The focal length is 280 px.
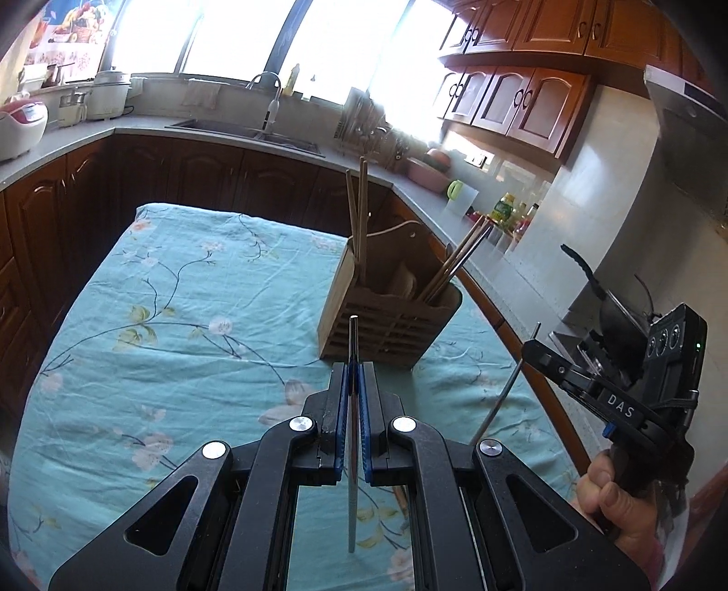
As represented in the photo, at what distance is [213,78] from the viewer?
47.03 inches

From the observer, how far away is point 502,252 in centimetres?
106.8

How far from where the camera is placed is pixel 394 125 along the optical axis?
1.540 meters

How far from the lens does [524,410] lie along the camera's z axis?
41.3 cm

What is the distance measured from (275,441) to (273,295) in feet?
1.176

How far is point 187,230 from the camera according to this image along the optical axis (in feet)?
1.442

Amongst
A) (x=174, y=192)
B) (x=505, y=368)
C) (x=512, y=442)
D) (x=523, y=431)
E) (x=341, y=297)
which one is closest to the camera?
(x=341, y=297)

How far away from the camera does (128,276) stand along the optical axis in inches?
11.72

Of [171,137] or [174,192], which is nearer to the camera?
[171,137]

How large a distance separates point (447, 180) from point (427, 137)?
467 mm

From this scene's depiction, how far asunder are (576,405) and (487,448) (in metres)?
0.543

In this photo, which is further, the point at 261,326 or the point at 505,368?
the point at 505,368

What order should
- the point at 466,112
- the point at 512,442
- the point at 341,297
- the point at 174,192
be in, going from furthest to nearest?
1. the point at 466,112
2. the point at 174,192
3. the point at 512,442
4. the point at 341,297

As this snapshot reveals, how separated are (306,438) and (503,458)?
0.054m

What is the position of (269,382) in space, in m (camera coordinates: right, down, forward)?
(-0.104, 0.096, 0.289)

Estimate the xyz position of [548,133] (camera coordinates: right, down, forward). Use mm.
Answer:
(706, -611, 762)

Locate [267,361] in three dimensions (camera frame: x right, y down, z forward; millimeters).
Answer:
(-112, 77, 310)

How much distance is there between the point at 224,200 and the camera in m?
1.135

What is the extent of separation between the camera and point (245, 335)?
325 mm

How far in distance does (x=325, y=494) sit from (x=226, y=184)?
125.7cm

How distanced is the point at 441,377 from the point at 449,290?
0.142 metres

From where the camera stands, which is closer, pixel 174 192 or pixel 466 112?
pixel 174 192

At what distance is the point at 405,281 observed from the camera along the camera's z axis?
1.058ft
